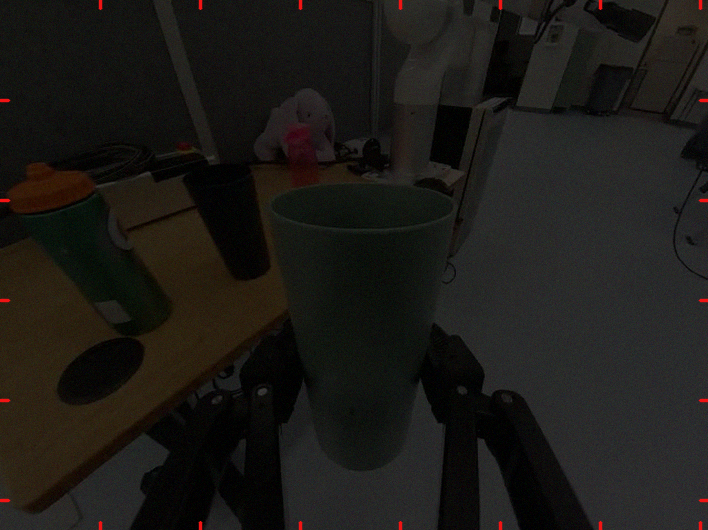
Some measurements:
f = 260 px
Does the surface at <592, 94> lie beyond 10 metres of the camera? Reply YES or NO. NO
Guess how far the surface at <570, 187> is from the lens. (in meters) 2.47 metres
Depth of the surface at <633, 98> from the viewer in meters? 5.65 metres
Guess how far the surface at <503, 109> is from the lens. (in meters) 1.28 metres
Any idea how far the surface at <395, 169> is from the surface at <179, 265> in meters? 0.59 metres
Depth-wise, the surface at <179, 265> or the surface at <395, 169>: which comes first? the surface at <179, 265>
